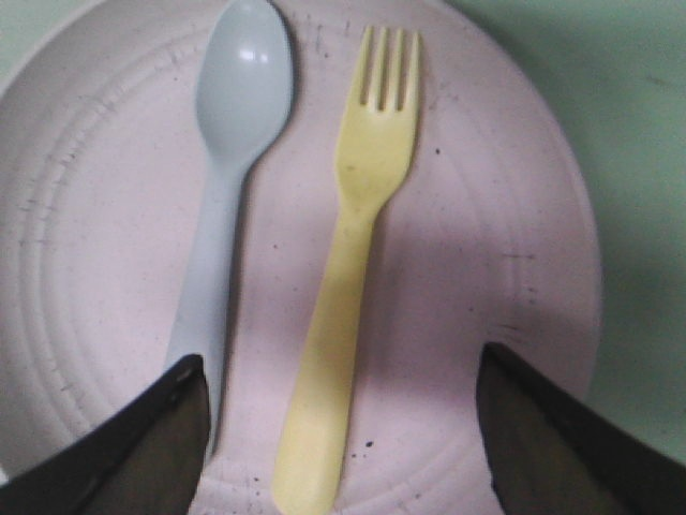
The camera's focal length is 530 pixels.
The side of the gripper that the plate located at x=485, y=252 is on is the right.
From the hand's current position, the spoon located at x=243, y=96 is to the left.
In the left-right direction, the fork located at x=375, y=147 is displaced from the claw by 0.8 cm right.
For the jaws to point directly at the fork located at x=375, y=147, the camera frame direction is up.
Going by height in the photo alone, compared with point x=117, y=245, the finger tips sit lower.
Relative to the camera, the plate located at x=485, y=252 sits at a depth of 17.8 cm.
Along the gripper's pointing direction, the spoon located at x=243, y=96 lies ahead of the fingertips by 8.1 cm.
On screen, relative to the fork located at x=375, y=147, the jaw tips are lower.
